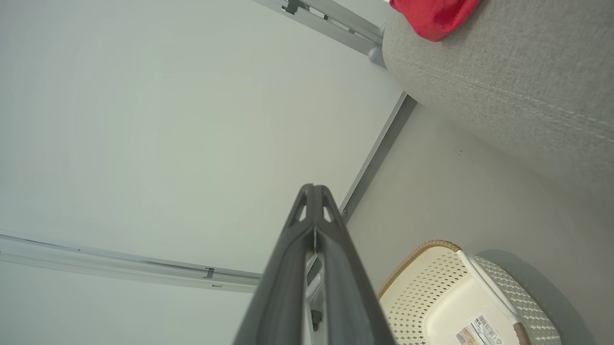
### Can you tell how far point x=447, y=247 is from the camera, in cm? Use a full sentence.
Measured from the camera, point x=447, y=247 is 37.9cm away.

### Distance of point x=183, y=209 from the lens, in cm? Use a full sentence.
Measured from the camera, point x=183, y=209 is 83.2cm away.

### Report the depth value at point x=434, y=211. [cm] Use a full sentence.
Point x=434, y=211 lies at roughly 60.3cm from the camera.

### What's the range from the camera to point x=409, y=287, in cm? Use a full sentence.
The camera sees point x=409, y=287 at a depth of 48.5cm.

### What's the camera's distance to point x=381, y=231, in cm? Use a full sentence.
Measured from the camera, point x=381, y=231 is 77.9cm away.

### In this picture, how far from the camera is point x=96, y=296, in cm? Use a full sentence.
The estimated depth of point x=96, y=296 from the camera is 70.4cm.

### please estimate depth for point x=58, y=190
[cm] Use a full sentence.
The depth of point x=58, y=190 is 73.3cm.

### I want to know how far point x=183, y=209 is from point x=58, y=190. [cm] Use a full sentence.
The Euclidean distance from point x=183, y=209 to point x=58, y=190 measures 39.6cm.

